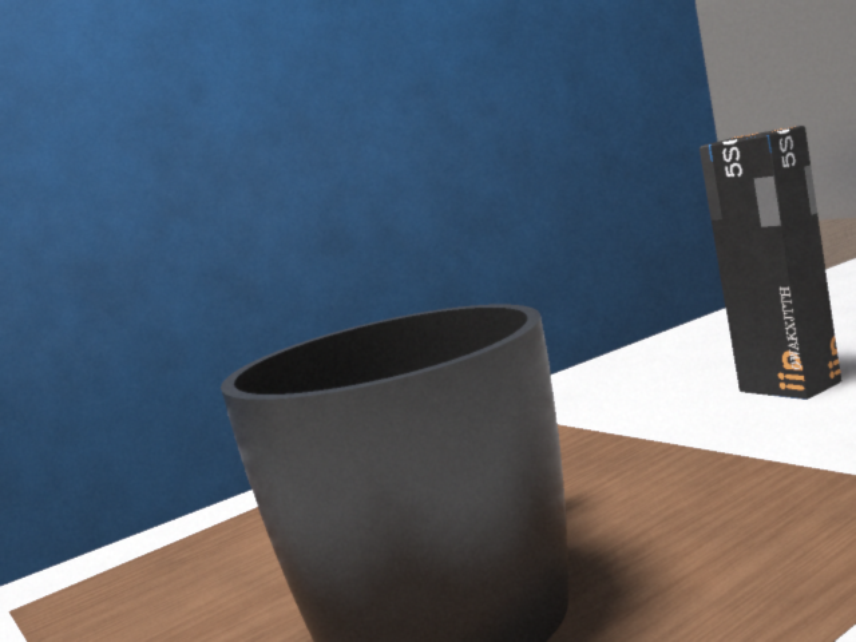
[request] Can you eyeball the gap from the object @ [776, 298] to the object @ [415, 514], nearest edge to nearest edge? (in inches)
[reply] 5.5 inches.
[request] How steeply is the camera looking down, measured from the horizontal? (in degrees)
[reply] 10°.
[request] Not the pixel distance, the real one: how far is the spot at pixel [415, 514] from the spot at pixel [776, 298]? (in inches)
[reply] 9.9 inches.
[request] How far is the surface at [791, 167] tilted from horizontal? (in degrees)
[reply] 90°.
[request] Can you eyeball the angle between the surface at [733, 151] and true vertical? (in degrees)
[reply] 0°.
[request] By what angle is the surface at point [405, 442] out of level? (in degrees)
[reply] 87°.
